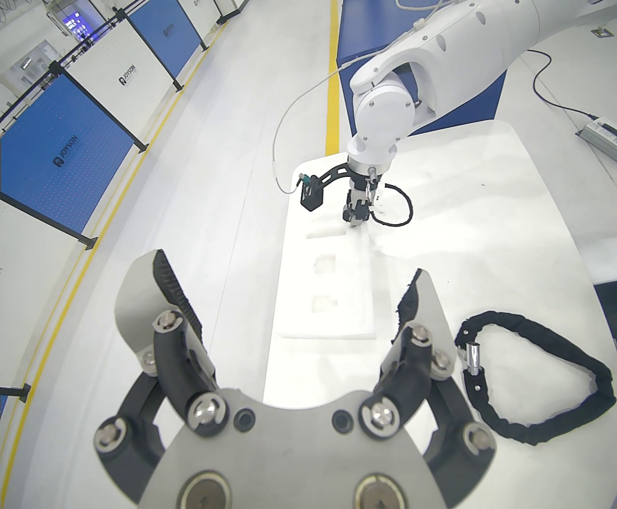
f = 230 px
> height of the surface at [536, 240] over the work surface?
0.000 metres
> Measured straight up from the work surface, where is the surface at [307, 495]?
0.421 metres
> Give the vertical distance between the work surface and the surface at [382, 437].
0.412 metres
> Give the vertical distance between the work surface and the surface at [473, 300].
0.000 metres
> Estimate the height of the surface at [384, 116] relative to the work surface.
0.288 metres
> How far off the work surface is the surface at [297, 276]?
0.033 metres
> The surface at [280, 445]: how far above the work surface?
0.420 metres
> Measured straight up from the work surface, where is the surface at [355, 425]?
0.412 metres
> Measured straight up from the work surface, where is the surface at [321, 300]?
0.035 metres
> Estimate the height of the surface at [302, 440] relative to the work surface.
0.418 metres
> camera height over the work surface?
0.483 metres
